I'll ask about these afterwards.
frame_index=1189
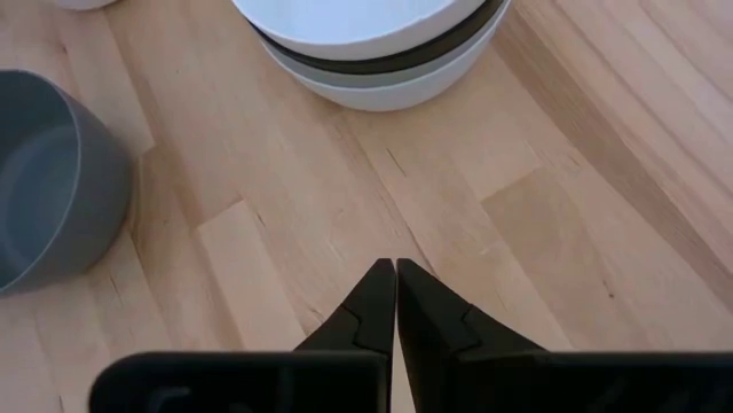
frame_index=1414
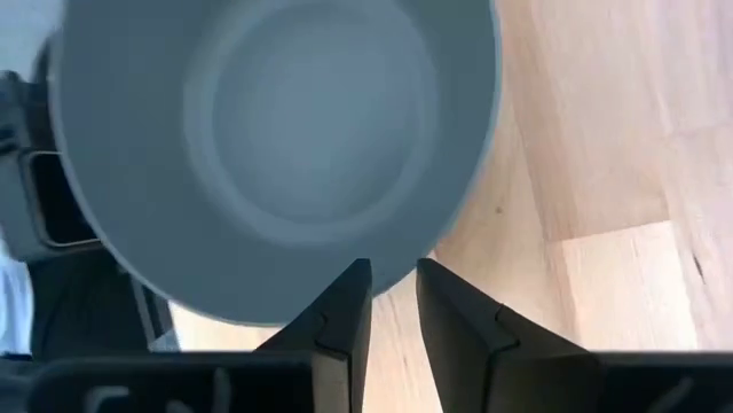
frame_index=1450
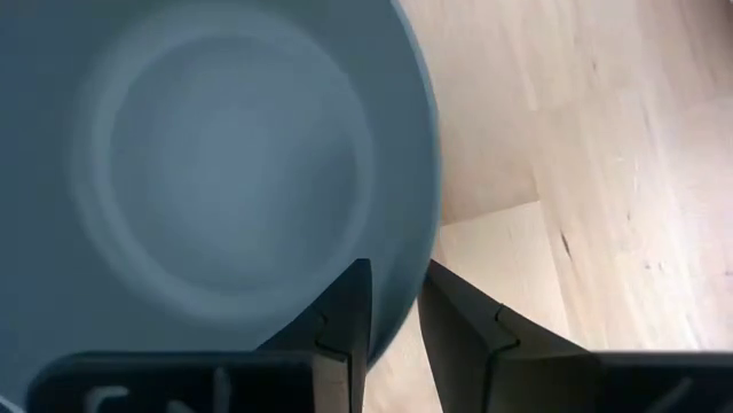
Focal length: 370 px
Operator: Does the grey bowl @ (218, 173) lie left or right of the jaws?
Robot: left
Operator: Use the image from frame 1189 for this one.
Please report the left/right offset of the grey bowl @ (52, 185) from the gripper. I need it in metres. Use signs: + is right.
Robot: -0.264
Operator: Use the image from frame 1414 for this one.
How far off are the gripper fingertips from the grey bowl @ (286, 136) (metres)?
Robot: 0.095
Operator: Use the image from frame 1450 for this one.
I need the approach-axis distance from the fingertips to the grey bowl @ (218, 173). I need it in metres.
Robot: 0.048
